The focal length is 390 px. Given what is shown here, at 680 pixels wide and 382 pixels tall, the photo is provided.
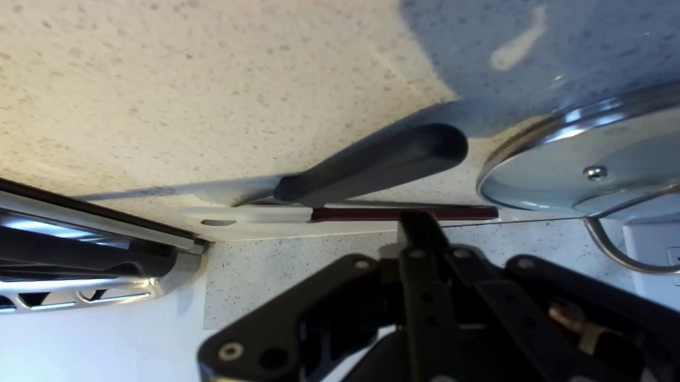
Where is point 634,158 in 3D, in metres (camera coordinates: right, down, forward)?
(0.124, -0.015, 0.166)

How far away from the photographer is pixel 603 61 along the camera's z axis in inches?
5.20

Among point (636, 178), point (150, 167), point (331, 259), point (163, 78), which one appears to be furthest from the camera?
point (331, 259)

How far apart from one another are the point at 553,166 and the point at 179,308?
0.435 m

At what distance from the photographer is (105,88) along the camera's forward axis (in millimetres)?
143

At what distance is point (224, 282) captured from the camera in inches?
17.67

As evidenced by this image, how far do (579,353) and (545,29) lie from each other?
3.57 inches

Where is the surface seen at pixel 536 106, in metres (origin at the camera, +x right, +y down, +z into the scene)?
(0.080, -0.036, 0.160)

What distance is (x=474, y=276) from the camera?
111mm

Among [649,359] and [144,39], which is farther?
[144,39]

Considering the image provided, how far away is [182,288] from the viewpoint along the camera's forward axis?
0.470 m

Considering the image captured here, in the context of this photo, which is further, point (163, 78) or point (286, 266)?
point (286, 266)

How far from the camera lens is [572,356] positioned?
0.244 ft

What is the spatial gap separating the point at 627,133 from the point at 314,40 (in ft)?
0.416

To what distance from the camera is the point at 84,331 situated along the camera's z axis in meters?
0.498

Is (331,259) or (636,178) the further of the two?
(331,259)

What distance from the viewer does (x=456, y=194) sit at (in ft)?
0.942

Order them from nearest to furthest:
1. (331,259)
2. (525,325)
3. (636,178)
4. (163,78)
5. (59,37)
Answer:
(525,325), (59,37), (163,78), (636,178), (331,259)

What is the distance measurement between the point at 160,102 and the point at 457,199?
221 mm

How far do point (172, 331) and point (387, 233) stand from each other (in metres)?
0.282

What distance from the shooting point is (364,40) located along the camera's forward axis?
119 mm

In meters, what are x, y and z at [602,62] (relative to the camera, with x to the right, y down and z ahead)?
(0.088, -0.044, 0.133)
